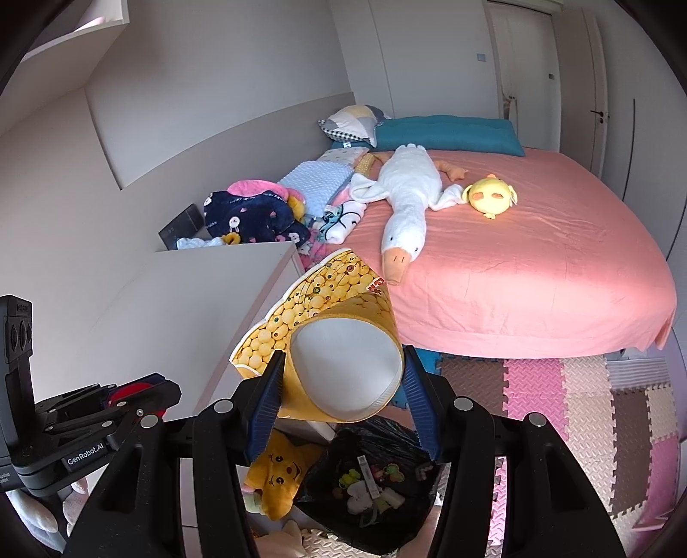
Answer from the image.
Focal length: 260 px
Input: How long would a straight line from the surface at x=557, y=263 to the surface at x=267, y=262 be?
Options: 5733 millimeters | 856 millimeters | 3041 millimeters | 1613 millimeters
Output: 856 millimeters
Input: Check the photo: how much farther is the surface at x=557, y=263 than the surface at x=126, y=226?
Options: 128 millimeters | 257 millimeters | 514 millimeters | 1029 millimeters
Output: 128 millimeters
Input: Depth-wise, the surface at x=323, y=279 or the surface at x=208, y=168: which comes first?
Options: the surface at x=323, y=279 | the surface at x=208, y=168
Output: the surface at x=323, y=279
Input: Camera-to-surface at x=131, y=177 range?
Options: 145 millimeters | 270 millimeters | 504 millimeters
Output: 504 millimeters
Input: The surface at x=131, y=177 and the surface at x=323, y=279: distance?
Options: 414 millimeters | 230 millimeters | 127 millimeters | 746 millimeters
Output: 746 millimeters
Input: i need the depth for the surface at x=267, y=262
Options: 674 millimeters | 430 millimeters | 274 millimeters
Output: 430 millimeters
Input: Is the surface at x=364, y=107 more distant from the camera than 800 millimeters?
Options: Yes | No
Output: Yes
